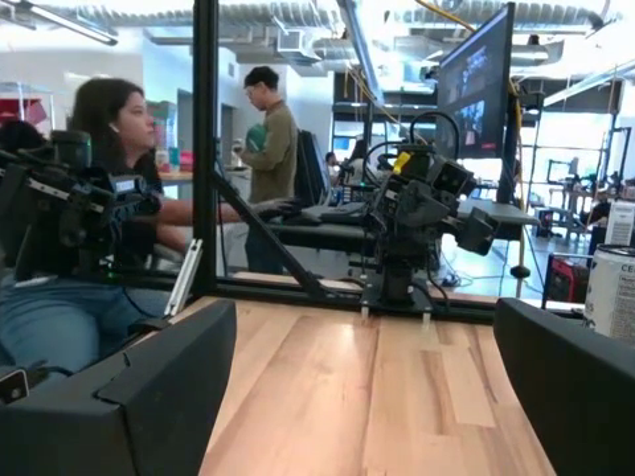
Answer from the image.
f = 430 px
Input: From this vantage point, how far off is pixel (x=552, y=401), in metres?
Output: The depth is 0.08 m.
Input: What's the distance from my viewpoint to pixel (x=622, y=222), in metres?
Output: Around 3.38 m.
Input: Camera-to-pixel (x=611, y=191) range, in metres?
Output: It's 4.53 m away.
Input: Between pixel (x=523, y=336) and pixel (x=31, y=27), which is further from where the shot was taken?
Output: That's pixel (x=31, y=27).
